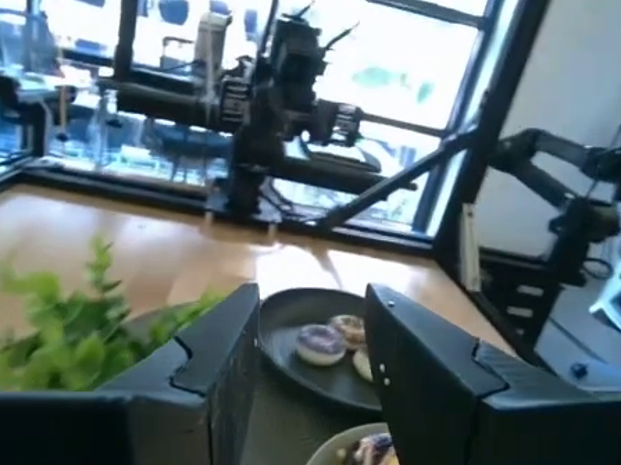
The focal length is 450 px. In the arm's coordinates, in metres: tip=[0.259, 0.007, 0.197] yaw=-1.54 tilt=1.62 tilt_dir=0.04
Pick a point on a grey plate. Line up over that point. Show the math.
Grey plate: at (346, 439)
Going straight down, the gripper lands: below the image
Gap right in the image ≈ 0.081 m
Gap up in the image ≈ 0.164 m
Image right, in the arm's axes = (cos(yaw), sin(yaw)) = (cos(-1.54), sin(-1.54)) = (0.031, -1.000)
Image up, in the arm's axes = (-sin(yaw), cos(yaw)) = (1.000, 0.031)
Move = gap right × image right + gap up × image up = 0.081 × (0.031, -1.000) + 0.164 × (1.000, 0.031) = (0.167, -0.076) m
Goal = tip + move = (0.259, 0.007) + (0.167, -0.076) = (0.426, -0.069) m
Distance to move = √(0.167² + (-0.076)²) = 0.183 m
Lined up before the move (within 0.02 m)? 0.183 ≥ 0.02, so no
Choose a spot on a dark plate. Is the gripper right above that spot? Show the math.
Dark plate: at (296, 307)
Going straight down, the gripper lands: below the image
Gap right in the image ≈ 0.053 m
Gap up in the image ≈ 0.352 m
Image right, in the arm's axes = (cos(yaw), sin(yaw)) = (cos(-1.54), sin(-1.54)) = (0.031, -1.000)
Image up, in the arm's axes = (-sin(yaw), cos(yaw)) = (1.000, 0.031)
Move = gap right × image right + gap up × image up = 0.053 × (0.031, -1.000) + 0.352 × (1.000, 0.031) = (0.354, -0.042) m
Goal = tip + move = (0.259, 0.007) + (0.354, -0.042) = (0.613, -0.035) m
Distance to move = √(0.354² + (-0.042)²) = 0.356 m
Lined up (within 0.02 m)? 0.356 ≥ 0.02, so no
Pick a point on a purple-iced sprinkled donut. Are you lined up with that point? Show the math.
Purple-iced sprinkled donut: at (318, 337)
Going straight down, the gripper lands: below the image
Gap right in the image ≈ 0.072 m
Gap up in the image ≈ 0.291 m
Image right, in the arm's axes = (cos(yaw), sin(yaw)) = (cos(-1.54), sin(-1.54)) = (0.031, -1.000)
Image up, in the arm's axes = (-sin(yaw), cos(yaw)) = (1.000, 0.031)
Move = gap right × image right + gap up × image up = 0.072 × (0.031, -1.000) + 0.291 × (1.000, 0.031) = (0.293, -0.063) m
Goal = tip + move = (0.259, 0.007) + (0.293, -0.063) = (0.552, -0.056) m
Distance to move = √(0.293² + (-0.063)²) = 0.300 m
Lined up (within 0.02 m)? 0.300 ≥ 0.02, so no
